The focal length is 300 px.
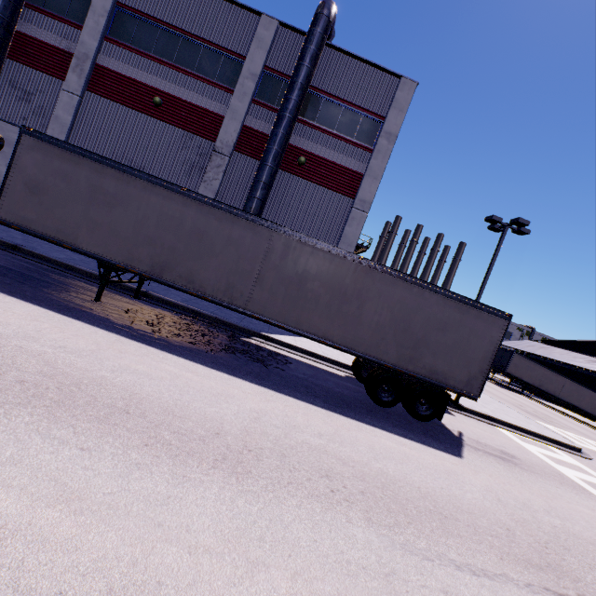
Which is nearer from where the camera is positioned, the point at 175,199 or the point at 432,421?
the point at 175,199

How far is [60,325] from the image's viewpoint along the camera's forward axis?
6.23 metres

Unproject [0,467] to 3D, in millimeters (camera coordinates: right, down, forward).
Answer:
(-2716, 1543, 2721)

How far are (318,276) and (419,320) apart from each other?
131 inches

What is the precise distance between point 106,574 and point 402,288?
332 inches

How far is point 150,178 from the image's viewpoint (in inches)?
337

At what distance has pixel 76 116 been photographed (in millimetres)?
15391

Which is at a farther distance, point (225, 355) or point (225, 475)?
point (225, 355)

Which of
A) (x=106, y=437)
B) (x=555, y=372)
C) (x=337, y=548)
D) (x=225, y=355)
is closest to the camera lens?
(x=337, y=548)

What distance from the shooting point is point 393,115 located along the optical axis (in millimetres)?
16188

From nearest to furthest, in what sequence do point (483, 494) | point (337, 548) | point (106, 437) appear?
point (337, 548), point (106, 437), point (483, 494)

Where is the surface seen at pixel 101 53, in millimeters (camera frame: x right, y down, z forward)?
(-10078, -12567, 15320)

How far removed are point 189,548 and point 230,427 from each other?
217 centimetres

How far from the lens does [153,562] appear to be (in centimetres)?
240

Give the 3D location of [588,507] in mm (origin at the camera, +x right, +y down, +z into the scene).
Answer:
(6970, 5046, 7160)

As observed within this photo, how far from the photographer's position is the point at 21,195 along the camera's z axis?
850 cm

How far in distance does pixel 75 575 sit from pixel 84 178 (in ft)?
31.2

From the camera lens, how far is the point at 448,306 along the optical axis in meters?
8.97

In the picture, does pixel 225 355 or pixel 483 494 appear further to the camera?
pixel 225 355

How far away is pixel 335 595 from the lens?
2.70 metres

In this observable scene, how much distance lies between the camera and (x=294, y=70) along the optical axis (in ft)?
46.9

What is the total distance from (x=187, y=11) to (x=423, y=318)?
1927 centimetres

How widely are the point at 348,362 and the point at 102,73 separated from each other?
1906 cm
